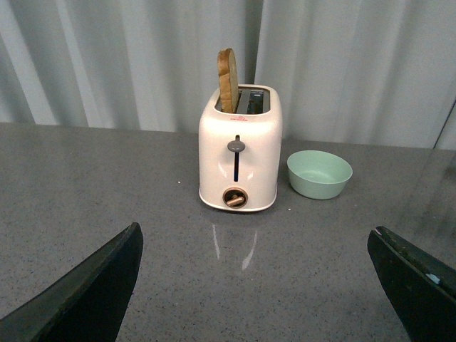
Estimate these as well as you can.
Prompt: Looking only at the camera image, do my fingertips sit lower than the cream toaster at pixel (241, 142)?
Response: yes

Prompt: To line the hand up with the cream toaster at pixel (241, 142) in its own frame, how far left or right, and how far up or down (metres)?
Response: 0.010 metres to the right and 0.085 metres down

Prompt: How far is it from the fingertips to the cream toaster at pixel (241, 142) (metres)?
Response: 0.291 metres

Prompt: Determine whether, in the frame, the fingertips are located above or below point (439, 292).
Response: above

